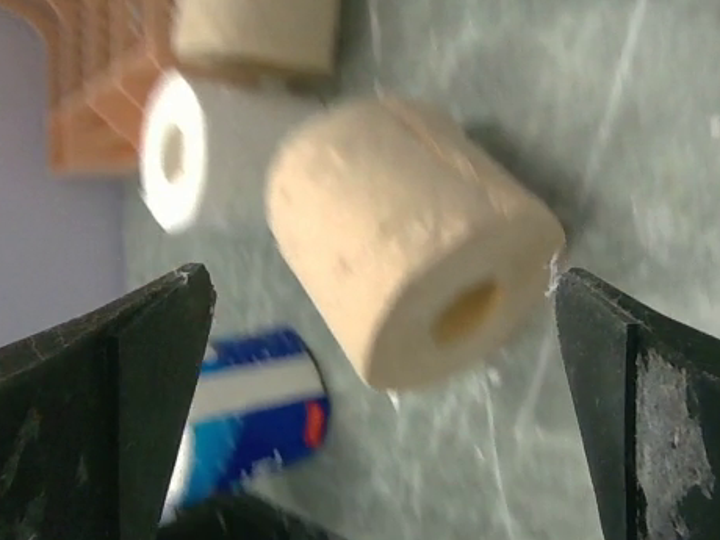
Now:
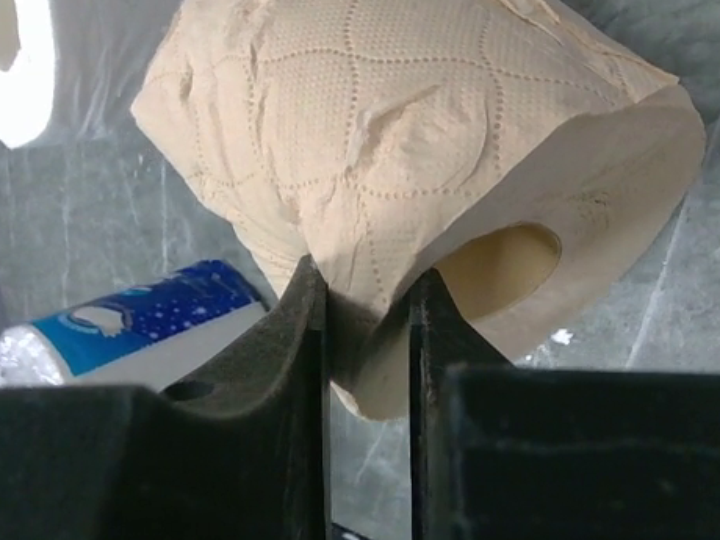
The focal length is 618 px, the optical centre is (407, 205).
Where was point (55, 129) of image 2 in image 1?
[193, 222]
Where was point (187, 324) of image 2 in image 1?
[255, 359]
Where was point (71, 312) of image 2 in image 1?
hidden
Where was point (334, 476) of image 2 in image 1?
[349, 498]
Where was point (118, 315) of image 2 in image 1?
[215, 352]
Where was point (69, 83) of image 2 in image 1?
[207, 192]
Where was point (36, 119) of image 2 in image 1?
[184, 215]
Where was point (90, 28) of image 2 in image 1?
[223, 161]
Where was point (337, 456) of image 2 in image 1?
[353, 480]
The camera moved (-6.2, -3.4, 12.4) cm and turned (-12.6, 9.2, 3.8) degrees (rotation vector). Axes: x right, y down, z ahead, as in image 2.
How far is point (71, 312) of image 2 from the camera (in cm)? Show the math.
Match in image 1: hidden, so can't triangulate
Depth by eye ≈ 28.6 cm
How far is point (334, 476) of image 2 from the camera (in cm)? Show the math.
Match in image 1: (349, 498)
Lens distortion: small
Without the rotation = (349, 498) rotated by (12.6, -9.2, -3.8) degrees = (269, 356)
Disparity in y = 356 − 476 = -120 px
Pixels from centre = 356 − 205 = 151 px
Depth = (focal length × move down − pixels from centre × move ahead) ÷ disparity = (618 × (-3.4) − 151 × 12.4) ÷ (-120) = (-2101.2 − 1872.4) ÷ (-120) = -3973.6 ÷ (-120) = 33.1 cm
